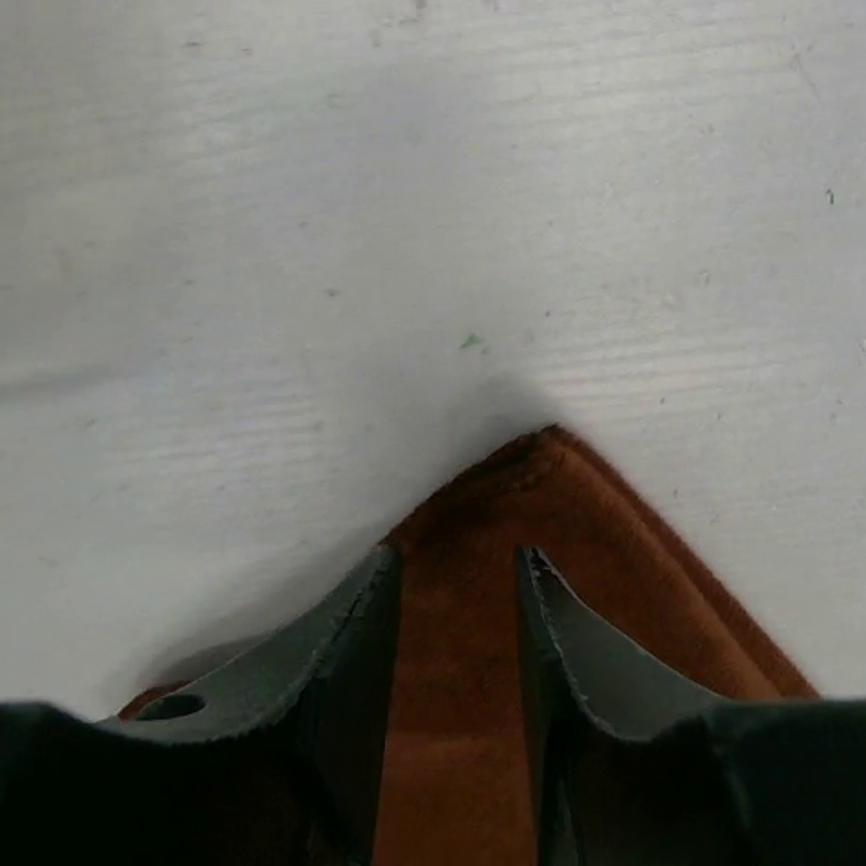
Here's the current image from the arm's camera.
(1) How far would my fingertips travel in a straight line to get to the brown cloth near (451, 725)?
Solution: ~2.8 in
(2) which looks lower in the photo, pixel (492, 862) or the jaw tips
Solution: pixel (492, 862)
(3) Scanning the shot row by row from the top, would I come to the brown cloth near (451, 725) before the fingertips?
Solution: no
